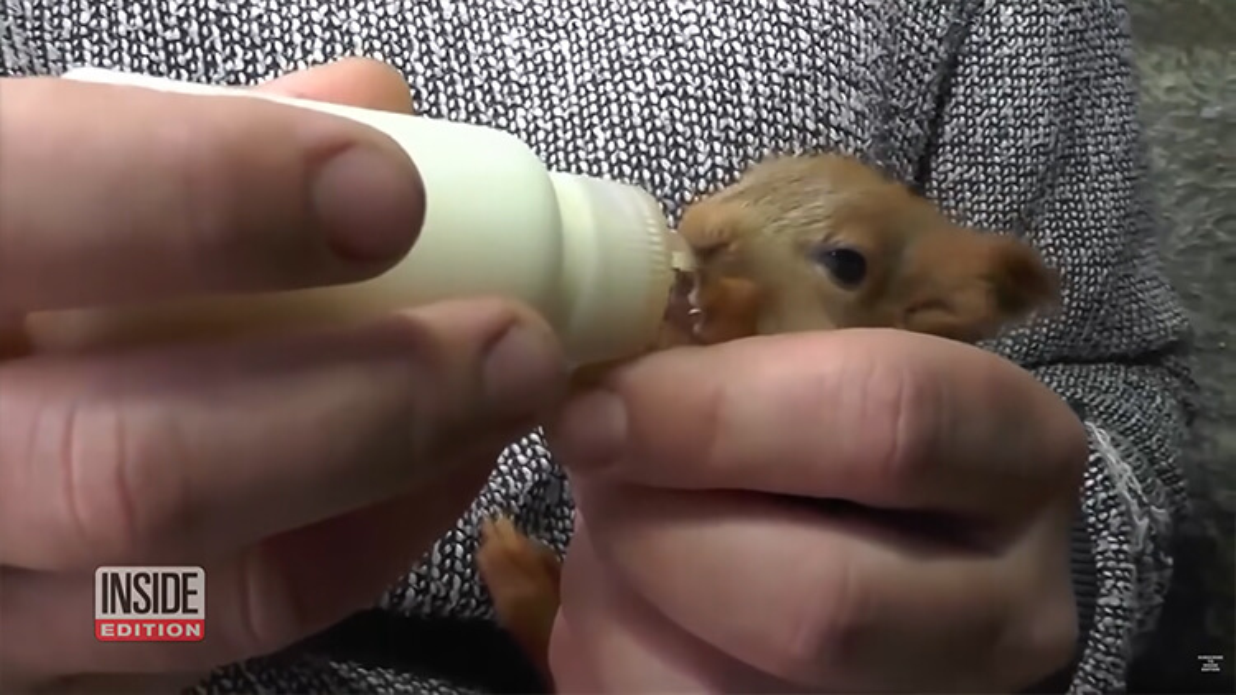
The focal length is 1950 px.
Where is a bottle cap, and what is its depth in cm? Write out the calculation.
Pixel: (613, 267)
Edges: (610, 181), (618, 353)
Size in pixels = sqrt((618 - 610)^2 + (353 - 181)^2) = 172 px
True size: about 2.3 cm
Depth = focal length * true size / size in pixels = 1950 * 2.3 / 172 = 26.1 cm
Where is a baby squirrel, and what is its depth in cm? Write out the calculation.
Pixel: (788, 287)
Edges: (477, 559), (931, 208)
Size in pixels = sqrt((931 - 477)^2 + (559 - 208)^2) = 574 px
True size: about 9.2 cm
Depth = focal length * true size / size in pixels = 1950 * 9.2 / 574 = 31.3 cm
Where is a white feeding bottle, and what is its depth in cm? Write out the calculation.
Pixel: (455, 246)
Edges: (30, 320), (678, 241)
Size in pixels = sqrt((678 - 30)^2 + (320 - 241)^2) = 653 px
True size: about 8.2 cm
Depth = focal length * true size / size in pixels = 1950 * 8.2 / 653 = 24.5 cm
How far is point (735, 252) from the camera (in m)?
0.299
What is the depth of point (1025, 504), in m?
0.287
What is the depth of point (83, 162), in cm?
21.0
